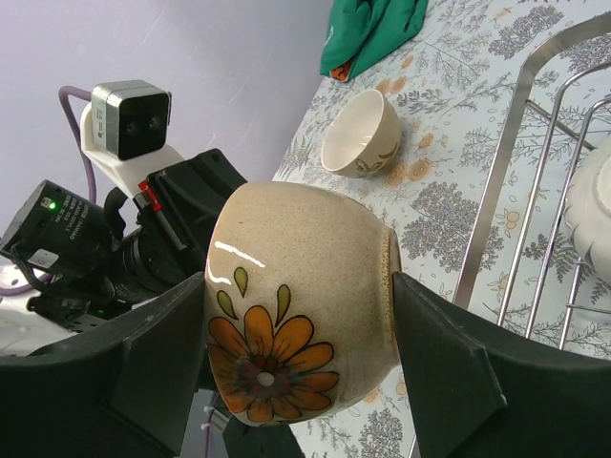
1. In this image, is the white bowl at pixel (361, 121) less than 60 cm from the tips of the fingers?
yes
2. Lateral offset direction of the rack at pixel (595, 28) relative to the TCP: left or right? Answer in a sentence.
I'd say right.
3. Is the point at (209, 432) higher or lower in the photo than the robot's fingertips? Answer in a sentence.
The point at (209, 432) is lower in the photo.
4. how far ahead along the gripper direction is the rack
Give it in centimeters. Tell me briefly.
13.8 cm from the fingertips.
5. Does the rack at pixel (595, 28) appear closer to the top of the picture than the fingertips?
Yes.
